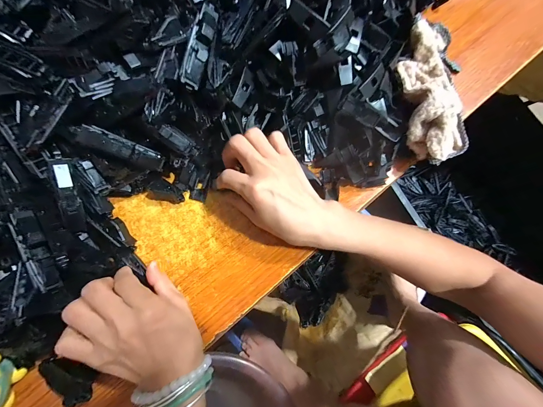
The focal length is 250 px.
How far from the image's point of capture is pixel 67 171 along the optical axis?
227 mm

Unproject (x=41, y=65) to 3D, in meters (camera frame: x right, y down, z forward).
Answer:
(-0.177, -0.106, 0.192)

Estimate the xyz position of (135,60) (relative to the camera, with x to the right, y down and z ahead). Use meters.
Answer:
(-0.114, -0.119, 0.209)

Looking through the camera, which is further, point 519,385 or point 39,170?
point 39,170

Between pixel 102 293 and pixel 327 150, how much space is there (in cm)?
25.1

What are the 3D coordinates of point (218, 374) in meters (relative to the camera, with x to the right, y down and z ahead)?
(-0.121, 0.393, 0.574)

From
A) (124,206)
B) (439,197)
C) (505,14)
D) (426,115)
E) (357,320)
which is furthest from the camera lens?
(439,197)

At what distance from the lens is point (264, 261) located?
0.276 meters

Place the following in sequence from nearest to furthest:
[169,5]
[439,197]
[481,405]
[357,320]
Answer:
[481,405]
[169,5]
[357,320]
[439,197]

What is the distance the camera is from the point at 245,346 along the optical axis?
51.7 centimetres

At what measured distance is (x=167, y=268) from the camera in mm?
274

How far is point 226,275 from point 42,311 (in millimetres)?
163

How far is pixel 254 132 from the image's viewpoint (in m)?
0.237

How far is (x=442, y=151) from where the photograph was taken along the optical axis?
10.10 inches

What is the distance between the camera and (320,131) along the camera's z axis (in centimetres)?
27.4

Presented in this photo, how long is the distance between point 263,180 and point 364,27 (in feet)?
0.613

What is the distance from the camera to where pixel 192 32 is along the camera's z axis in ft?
0.736

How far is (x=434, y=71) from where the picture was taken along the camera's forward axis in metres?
0.297

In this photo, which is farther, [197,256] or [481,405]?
[197,256]

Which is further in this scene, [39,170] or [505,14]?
[505,14]

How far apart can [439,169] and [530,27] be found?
0.529 m

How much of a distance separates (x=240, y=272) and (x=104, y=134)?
18.7cm

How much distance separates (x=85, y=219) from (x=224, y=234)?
0.140 m
